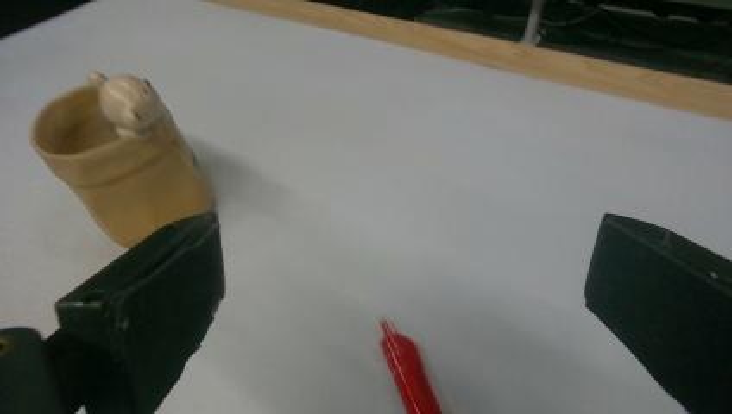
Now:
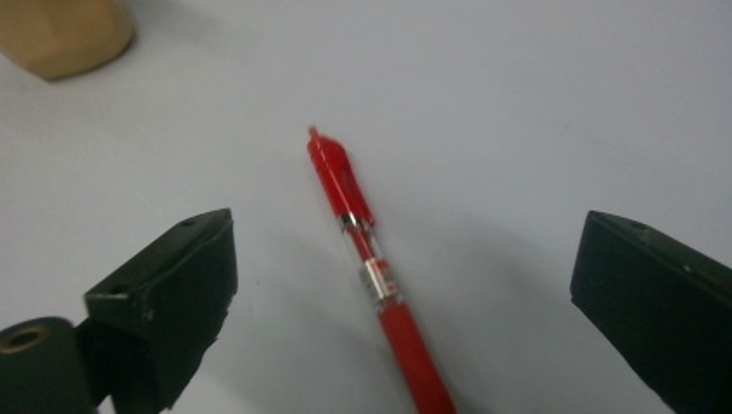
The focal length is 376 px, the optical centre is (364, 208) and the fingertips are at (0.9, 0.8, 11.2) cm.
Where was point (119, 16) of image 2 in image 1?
[204, 193]
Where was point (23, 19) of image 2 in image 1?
[131, 213]
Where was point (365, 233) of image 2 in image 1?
out of view
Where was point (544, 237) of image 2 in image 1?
out of view
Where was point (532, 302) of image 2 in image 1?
out of view
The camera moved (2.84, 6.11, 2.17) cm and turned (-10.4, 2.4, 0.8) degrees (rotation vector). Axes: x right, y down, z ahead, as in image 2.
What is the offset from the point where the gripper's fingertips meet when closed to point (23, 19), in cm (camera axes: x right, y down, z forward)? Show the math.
Match in image 1: (131, 213)
Lens distortion: small
Corrected for the turn = (131, 213) rotated by (10.4, -2.4, -0.8) degrees = (105, 147)
Parallax in y = 147 - 19 = 128 px
Pixels from centre = 147 - 208 = -61 px
Depth = (focal length * move down - pixels from centre * move ahead) / parallax = (376 * 6.11 - (-61) * 2.17) / 128 = (2297.36 - (-132.37)) / 128 = 2429.73 / 128 = 19.0 cm
Right of the camera = (x - centre x) * depth / focal length = (23 - 364) * 19.0 / 376 = -17.2 cm
Down from the camera = (y - centre y) * depth / focal length = (19 - 208) * 19.0 / 376 = -9.6 cm
Offset = (right, down, depth) - fingertips = (-17.2, -9.6, 19.0) - (0.9, 0.8, 11.2) = (-18.1, -10.4, 7.8) cm
Between the fingers? no
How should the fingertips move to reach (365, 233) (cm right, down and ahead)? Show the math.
Match in image 1: out of view, so can't triangulate
Depth ~ 15.4 cm
Right of the camera = (x - centre x) * depth / focal length = (365 - 364) * 15.4 / 376 = 0.0 cm
Down from the camera = (y - centre y) * depth / focal length = (233 - 208) * 15.4 / 376 = 1.0 cm
Offset = (right, down, depth) - fingertips = (0.0, 1.0, 15.4) - (0.9, 0.8, 11.2) = (-0.9, 0.2, 4.2) cm
Between the fingers? no
